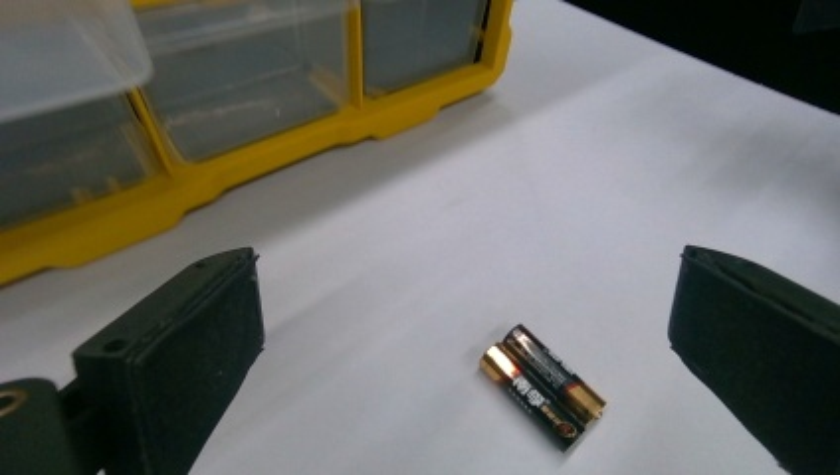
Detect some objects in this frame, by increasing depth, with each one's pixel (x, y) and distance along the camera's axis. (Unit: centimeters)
black and copper battery: [529, 394]; 18.0 cm
black and copper battery: [539, 363]; 19.0 cm
yellow plastic organizer case: [238, 92]; 22.9 cm

